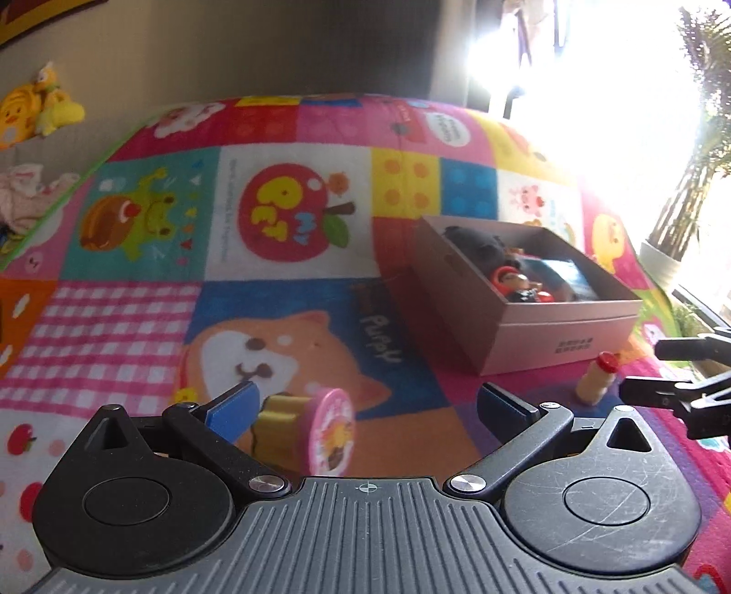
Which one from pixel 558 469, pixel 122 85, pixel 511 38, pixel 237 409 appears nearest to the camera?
pixel 558 469

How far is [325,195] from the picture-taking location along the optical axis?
41.2 centimetres

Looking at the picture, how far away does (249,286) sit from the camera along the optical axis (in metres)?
0.34

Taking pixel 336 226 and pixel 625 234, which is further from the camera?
pixel 625 234

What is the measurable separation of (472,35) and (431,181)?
48.0 cm

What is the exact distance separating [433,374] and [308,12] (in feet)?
3.97

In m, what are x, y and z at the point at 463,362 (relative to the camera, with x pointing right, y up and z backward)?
(0.081, -0.051, -0.277)

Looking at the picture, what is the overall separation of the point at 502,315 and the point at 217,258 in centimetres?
30.3

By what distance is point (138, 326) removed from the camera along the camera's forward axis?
0.870 feet

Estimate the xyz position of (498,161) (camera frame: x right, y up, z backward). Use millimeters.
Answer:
(208, 222, -480)

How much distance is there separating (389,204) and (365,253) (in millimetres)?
76

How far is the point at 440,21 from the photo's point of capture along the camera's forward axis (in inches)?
21.08

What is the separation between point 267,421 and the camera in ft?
0.53

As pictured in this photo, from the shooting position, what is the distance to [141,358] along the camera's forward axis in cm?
23.2

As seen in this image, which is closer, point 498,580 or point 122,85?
point 498,580

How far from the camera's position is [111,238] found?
0.33 metres

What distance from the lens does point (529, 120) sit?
2.46m

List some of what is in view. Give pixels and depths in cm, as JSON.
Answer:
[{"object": "pink-ended toy", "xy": [310, 430], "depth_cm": 14.8}]
